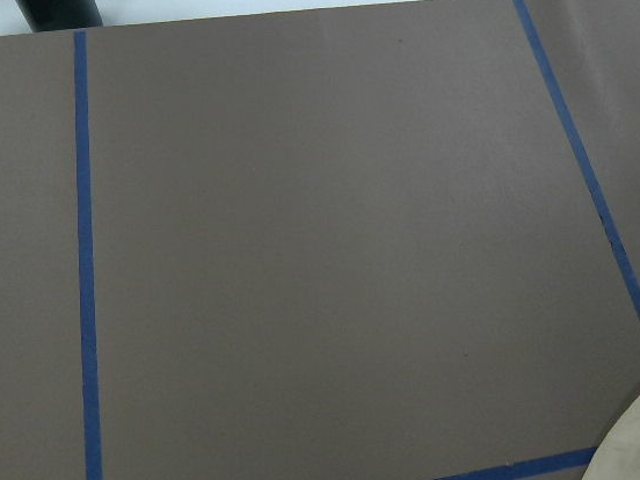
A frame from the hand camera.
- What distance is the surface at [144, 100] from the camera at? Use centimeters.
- 44 cm
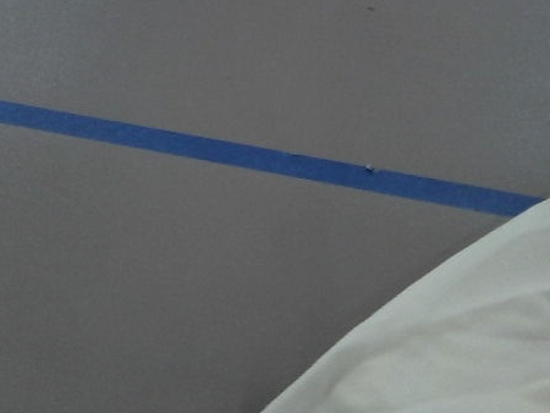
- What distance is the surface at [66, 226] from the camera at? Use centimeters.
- 21 cm
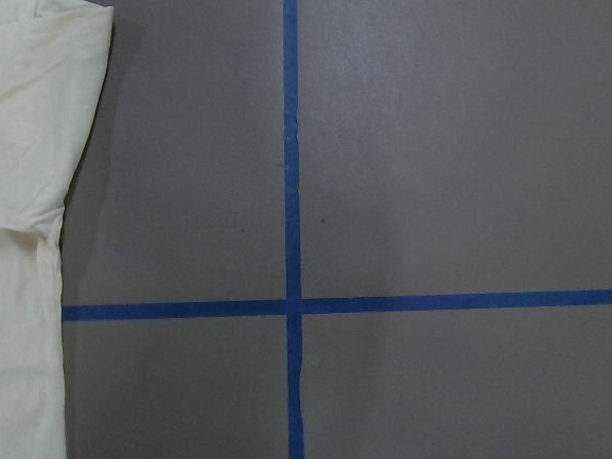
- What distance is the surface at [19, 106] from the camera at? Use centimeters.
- 33 cm
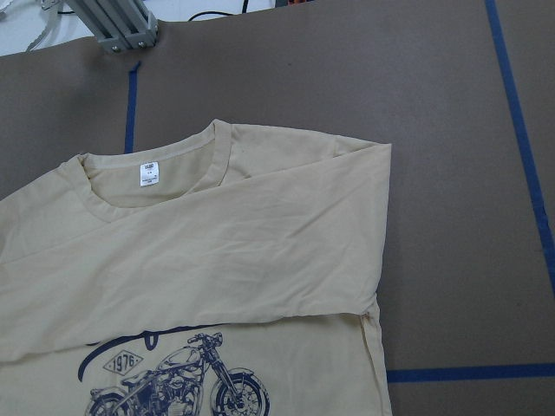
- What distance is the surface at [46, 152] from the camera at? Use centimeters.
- 46 cm
